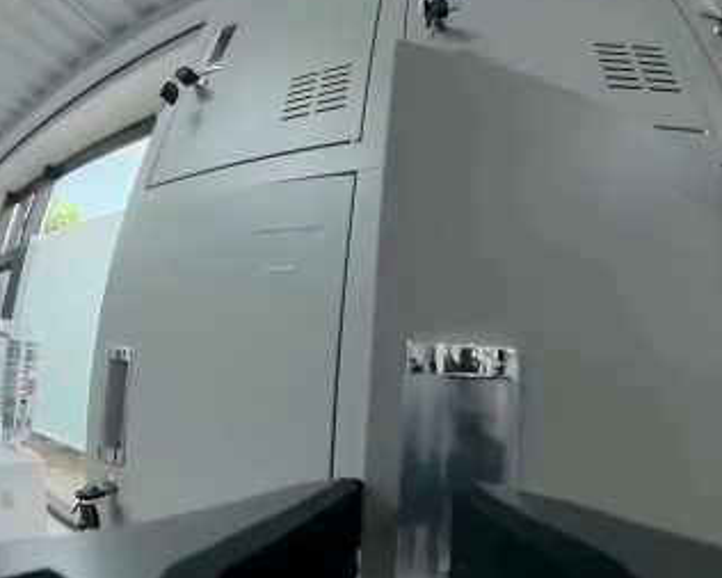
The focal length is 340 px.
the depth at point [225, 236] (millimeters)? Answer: Approximately 294 mm.
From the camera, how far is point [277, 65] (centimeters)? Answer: Its depth is about 35.0 cm.
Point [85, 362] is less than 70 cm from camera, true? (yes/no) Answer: no
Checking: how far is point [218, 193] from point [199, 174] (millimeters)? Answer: Roughly 47 mm.
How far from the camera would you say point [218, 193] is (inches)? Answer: I'd say 12.4 in.
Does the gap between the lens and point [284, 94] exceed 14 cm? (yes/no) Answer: yes
